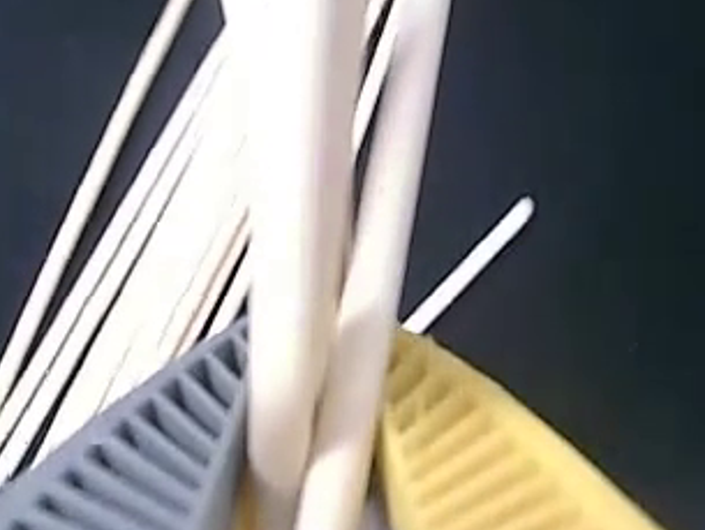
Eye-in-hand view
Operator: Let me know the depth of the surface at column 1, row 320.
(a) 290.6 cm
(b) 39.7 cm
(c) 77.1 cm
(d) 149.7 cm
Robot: b
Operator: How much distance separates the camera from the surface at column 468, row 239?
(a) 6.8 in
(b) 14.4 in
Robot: b
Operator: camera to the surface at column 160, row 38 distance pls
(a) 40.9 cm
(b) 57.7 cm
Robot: a
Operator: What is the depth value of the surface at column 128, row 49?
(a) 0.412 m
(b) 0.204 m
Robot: a
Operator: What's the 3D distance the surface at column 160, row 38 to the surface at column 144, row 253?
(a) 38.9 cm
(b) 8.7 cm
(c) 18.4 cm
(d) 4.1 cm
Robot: b
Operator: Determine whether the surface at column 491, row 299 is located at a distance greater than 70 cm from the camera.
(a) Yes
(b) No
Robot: b
